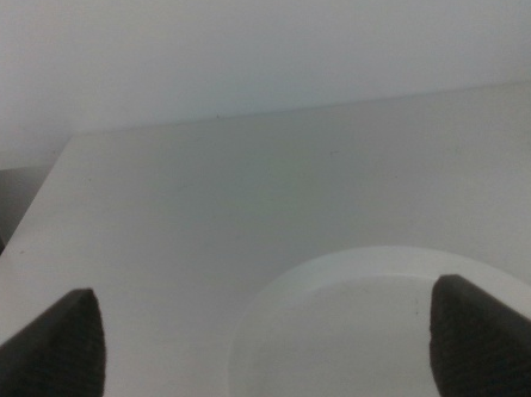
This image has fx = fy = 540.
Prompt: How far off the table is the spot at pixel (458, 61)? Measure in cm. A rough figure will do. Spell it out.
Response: four centimetres

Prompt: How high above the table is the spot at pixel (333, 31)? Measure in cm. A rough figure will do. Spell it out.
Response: nine centimetres

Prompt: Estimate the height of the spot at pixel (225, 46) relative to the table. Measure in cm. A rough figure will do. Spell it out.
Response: nine centimetres

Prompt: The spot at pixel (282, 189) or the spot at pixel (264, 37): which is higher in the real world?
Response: the spot at pixel (264, 37)

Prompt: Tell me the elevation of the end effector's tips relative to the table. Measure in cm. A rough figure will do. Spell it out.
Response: sixteen centimetres

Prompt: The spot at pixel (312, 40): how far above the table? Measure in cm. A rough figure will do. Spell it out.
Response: eight centimetres

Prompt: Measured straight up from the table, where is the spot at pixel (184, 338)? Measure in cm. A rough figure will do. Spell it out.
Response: zero centimetres

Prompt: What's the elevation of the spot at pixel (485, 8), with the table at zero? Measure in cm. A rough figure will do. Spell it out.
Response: ten centimetres

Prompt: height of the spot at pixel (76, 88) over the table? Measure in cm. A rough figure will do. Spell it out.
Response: six centimetres

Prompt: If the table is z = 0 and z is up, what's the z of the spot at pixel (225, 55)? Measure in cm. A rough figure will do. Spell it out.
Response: eight centimetres

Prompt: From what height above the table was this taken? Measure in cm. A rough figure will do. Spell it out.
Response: twenty-four centimetres

